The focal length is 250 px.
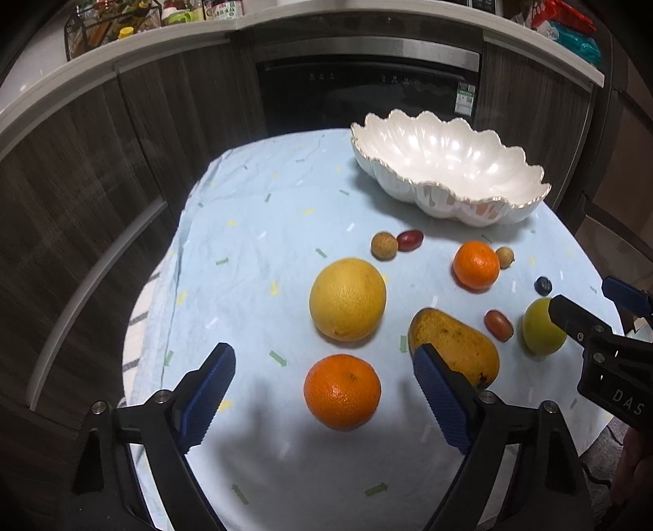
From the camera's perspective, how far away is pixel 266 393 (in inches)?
6.38

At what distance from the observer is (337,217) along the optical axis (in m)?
0.277

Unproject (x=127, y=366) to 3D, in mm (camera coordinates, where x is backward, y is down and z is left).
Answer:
(-175, 85, 188)

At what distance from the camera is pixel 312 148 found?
1.328ft

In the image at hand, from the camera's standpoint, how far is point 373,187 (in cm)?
31.4

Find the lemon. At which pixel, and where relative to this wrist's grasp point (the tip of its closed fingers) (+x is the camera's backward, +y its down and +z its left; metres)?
[347, 299], offset (-0.022, -0.021, -0.015)

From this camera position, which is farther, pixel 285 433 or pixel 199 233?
pixel 199 233

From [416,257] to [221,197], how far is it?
0.261m

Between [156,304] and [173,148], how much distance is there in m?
0.434

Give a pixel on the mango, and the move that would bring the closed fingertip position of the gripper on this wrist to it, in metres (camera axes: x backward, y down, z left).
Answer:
(452, 343), offset (-0.013, 0.008, -0.084)

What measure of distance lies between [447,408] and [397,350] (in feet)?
0.345

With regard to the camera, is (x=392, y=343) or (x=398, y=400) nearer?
(x=398, y=400)

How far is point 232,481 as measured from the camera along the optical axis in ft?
0.390

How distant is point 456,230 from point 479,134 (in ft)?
0.774

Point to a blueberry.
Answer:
(543, 285)

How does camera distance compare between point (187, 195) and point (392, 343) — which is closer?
point (392, 343)

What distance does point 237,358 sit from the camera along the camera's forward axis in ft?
0.589

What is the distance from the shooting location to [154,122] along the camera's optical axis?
365 millimetres

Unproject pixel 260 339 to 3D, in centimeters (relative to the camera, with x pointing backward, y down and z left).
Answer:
(-18.9, 4.9, 5.0)

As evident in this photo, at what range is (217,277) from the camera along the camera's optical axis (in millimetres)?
231
